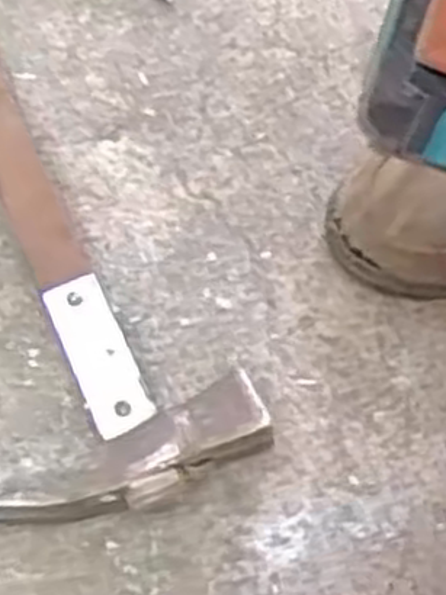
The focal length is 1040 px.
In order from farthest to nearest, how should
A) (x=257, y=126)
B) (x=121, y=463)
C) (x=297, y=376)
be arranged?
(x=257, y=126) > (x=297, y=376) > (x=121, y=463)

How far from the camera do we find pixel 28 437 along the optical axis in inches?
19.10

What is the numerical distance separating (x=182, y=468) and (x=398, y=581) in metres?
0.103

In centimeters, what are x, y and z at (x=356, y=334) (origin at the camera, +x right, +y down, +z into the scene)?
(6.4, 1.8, 50.3)

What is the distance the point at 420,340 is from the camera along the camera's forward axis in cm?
50.0

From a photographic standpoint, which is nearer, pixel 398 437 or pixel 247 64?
pixel 398 437

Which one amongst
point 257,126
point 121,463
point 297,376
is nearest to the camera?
point 121,463

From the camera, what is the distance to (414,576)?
45.1 cm

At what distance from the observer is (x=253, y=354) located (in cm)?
49.8

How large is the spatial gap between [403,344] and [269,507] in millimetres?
101

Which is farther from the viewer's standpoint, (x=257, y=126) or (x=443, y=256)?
(x=257, y=126)

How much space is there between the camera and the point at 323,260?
0.519 metres

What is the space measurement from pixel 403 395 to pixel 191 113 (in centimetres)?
19.1

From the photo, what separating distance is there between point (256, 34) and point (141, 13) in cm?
6.9

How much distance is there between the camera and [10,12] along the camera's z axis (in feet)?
1.961

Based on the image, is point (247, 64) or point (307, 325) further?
point (247, 64)

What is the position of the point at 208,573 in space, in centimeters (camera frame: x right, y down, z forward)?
(-0.6, 11.7, 45.6)

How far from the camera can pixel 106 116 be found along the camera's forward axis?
0.564 m

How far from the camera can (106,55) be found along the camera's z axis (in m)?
0.581

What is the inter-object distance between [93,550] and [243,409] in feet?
0.292

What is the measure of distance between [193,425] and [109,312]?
0.070 meters

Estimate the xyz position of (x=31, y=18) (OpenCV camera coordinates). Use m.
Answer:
(-0.112, -0.163, 0.595)

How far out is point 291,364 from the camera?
1.627ft
